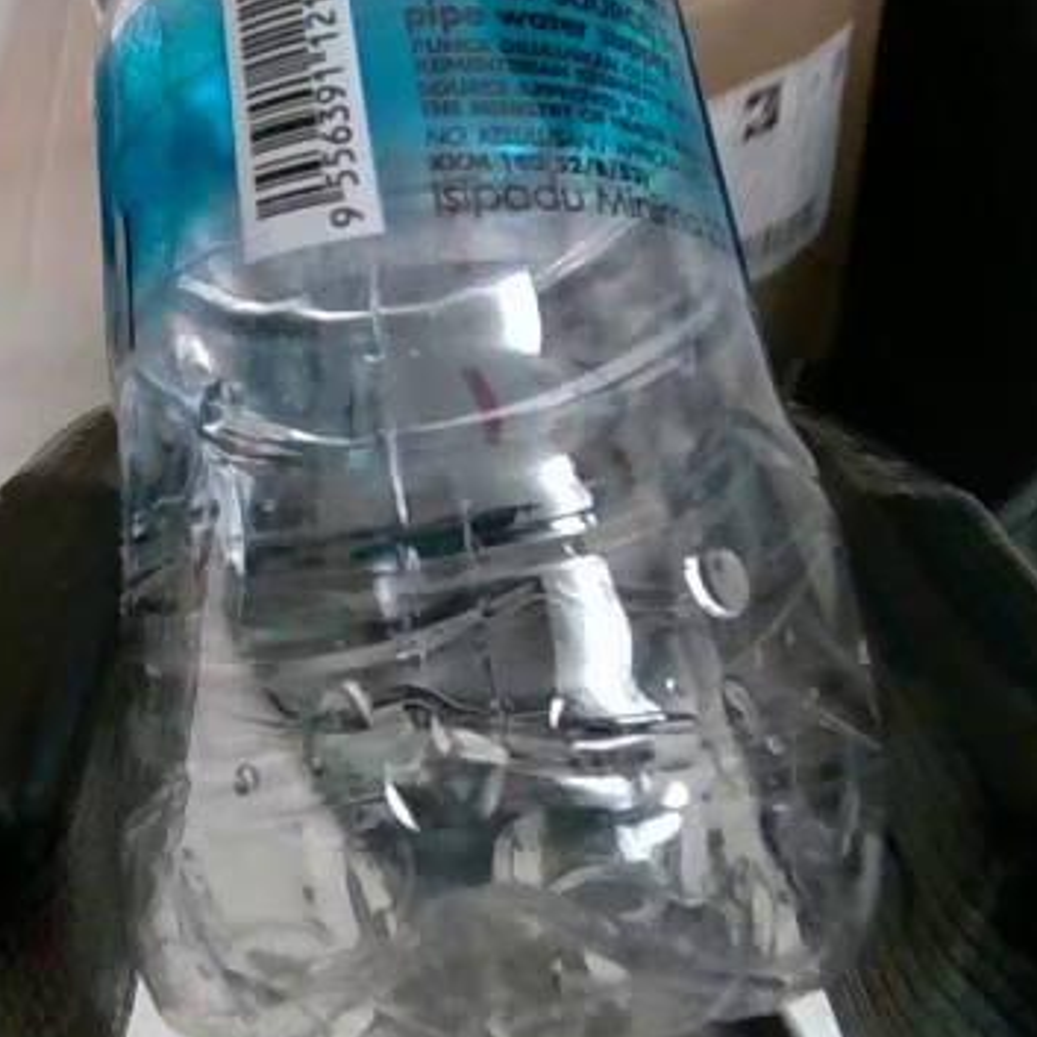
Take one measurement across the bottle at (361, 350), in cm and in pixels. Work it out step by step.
Actual size: about 4.3 cm
Edge pixels: (113, 367), (749, 326)
Size in pixels = sqrt((749 - 113)^2 + (367 - 326)^2) = 637 px
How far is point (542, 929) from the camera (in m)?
0.072
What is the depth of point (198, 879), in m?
0.076
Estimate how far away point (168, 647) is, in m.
0.075
